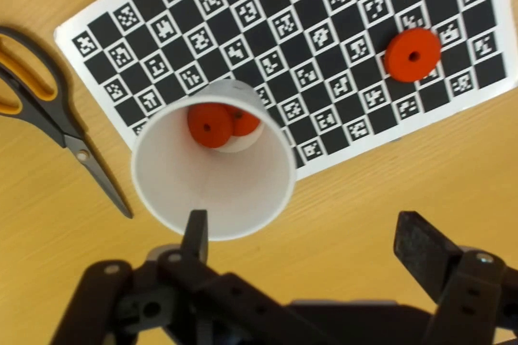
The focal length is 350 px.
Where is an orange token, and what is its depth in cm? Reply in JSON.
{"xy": [413, 51], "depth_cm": 24.8}
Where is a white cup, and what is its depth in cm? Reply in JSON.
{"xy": [191, 178], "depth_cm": 25.2}
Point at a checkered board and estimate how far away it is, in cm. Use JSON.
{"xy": [148, 48], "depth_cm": 26.8}
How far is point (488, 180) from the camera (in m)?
0.331
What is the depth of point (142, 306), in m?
0.112
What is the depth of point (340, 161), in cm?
30.2
